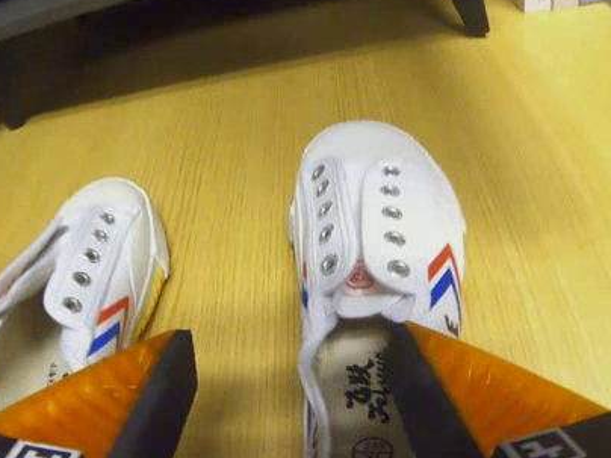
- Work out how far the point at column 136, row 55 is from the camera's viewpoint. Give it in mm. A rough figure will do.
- roughly 485 millimeters
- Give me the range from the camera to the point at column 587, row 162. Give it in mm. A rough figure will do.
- roughly 279 millimeters
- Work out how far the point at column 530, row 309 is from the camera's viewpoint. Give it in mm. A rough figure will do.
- roughly 236 millimeters
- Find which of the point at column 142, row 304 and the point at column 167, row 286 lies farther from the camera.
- the point at column 167, row 286
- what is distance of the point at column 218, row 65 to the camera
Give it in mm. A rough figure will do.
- roughly 436 millimeters
